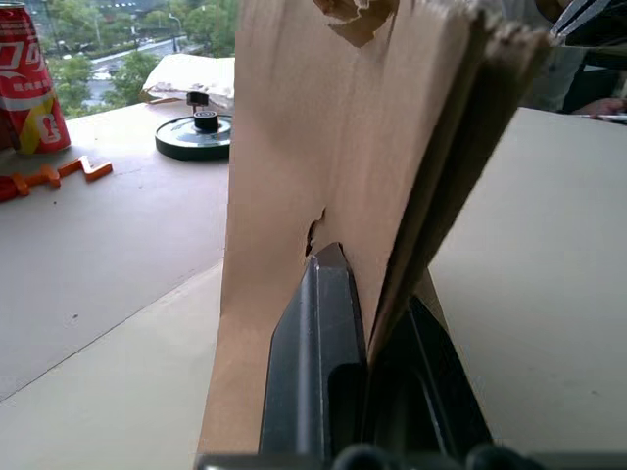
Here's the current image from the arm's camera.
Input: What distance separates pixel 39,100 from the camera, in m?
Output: It's about 0.384 meters away.
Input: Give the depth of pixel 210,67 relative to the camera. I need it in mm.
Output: That's 590 millimeters.
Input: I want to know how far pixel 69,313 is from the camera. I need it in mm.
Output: Maybe 224 millimeters.
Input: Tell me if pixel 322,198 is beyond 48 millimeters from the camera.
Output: yes
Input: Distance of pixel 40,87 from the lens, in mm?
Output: Depth: 382 millimeters.
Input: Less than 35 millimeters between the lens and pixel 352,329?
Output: no
